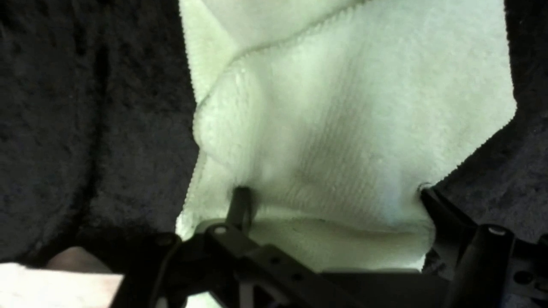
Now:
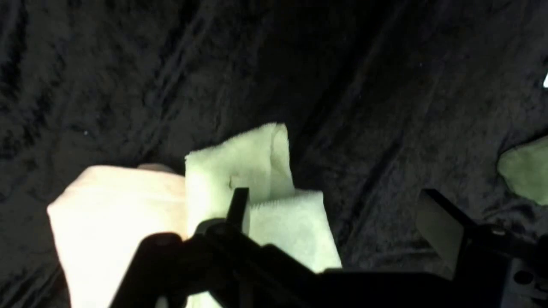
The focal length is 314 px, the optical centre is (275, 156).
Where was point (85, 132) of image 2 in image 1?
out of view
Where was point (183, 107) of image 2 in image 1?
[108, 167]
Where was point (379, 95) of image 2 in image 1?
hidden
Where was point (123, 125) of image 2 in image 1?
[16, 190]
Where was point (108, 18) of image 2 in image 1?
out of view
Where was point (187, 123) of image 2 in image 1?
[116, 191]
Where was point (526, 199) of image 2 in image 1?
out of view
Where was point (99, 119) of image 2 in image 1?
out of view
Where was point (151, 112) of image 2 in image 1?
[57, 173]
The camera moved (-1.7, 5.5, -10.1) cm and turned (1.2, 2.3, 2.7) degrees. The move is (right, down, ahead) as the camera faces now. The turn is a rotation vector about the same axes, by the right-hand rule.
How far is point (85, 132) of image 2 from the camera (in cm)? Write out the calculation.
In image 1: out of view, so can't triangulate
Estimated depth ≈ 26.4 cm
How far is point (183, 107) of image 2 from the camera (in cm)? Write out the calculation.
In image 1: (108, 167)
Lens distortion: small
With the camera's turn undone = (108, 167) rotated by (-1.2, -2.3, -2.7) degrees = (92, 182)
Disparity in x = 92 - 183 = -91 px
Pixels from centre = 92 - 275 = -183 px
Depth = (focal length · move right - pixels from centre · move ahead) / disparity = (314 · (-1.7) - (-183) · (-10.1)) / (-91) = (-533.8 - 1848.3) / (-91) = -2382.1 / (-91) = 26.2 cm
